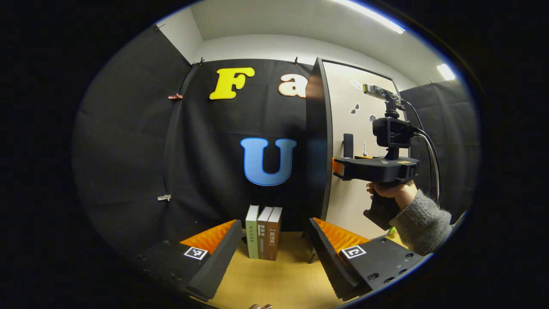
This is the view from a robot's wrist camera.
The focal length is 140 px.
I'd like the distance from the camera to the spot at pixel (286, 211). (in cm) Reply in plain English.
The spot at pixel (286, 211) has a depth from the camera of 82.9 centimeters.
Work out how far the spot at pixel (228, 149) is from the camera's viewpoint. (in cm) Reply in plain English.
The z-distance from the camera to the spot at pixel (228, 149) is 78.9 centimeters.
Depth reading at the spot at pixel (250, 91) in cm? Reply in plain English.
The distance from the camera to the spot at pixel (250, 91) is 83.0 centimeters.
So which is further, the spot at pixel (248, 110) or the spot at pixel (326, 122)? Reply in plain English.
Between the spot at pixel (248, 110) and the spot at pixel (326, 122), the object deeper in the scene is the spot at pixel (248, 110).
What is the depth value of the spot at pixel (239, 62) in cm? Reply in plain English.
The distance between the lens and the spot at pixel (239, 62) is 83.5 centimeters.
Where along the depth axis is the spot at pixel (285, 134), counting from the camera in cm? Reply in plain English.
Judging by eye, the spot at pixel (285, 134) is 84.5 centimeters from the camera.
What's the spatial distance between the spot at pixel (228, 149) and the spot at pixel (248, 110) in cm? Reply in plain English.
The segment joining the spot at pixel (228, 149) and the spot at pixel (248, 110) has a length of 30.8 centimeters.
